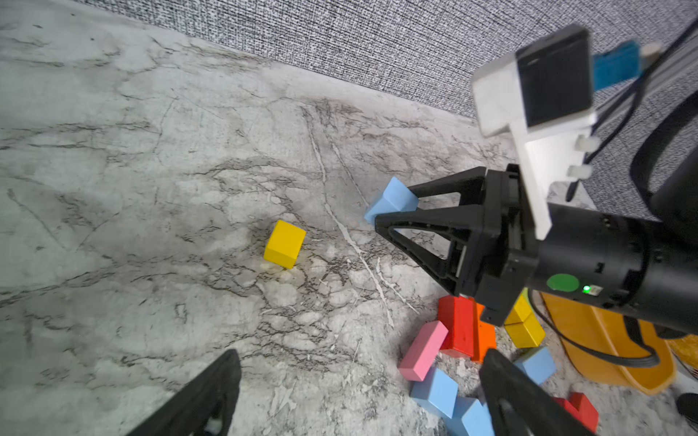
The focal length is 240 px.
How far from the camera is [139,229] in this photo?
209 mm

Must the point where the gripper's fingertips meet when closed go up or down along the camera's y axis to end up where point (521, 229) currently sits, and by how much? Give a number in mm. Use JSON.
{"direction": "up", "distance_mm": 46}

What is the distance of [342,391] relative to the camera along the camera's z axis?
22.1 centimetres

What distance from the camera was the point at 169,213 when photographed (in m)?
0.223

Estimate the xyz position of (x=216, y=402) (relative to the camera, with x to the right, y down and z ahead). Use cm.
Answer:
(-4.8, 5.8, 8.4)

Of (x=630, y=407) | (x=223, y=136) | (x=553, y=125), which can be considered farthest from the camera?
(x=630, y=407)

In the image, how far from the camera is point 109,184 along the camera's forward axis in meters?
0.213

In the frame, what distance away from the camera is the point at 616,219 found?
0.141m

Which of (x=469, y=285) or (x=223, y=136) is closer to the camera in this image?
(x=469, y=285)

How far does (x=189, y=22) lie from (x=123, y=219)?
0.272 metres

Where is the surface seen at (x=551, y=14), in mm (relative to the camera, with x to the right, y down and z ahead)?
(344, -344, 433)

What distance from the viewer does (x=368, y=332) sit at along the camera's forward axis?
0.253 m

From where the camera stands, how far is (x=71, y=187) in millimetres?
201

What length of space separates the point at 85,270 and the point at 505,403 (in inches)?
10.74

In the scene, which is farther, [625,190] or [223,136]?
[625,190]

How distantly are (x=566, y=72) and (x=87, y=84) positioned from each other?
38.3cm

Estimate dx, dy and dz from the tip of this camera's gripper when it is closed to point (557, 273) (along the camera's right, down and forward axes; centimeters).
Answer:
(11.8, -2.2, 4.9)

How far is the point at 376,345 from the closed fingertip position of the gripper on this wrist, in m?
0.171

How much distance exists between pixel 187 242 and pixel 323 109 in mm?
250

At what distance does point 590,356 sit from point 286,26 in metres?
0.610

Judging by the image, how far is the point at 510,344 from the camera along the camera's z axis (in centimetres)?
32.4

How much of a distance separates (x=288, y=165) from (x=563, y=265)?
270mm

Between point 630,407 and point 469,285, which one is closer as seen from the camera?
point 469,285

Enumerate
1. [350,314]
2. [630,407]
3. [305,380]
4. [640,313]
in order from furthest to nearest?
[630,407]
[350,314]
[305,380]
[640,313]

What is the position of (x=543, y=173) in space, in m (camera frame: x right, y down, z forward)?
(0.100, -0.024, 0.131)

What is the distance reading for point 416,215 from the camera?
0.555ft

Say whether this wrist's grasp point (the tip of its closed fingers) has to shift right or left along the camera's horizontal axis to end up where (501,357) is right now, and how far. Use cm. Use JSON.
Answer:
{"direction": "right", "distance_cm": 4.6}
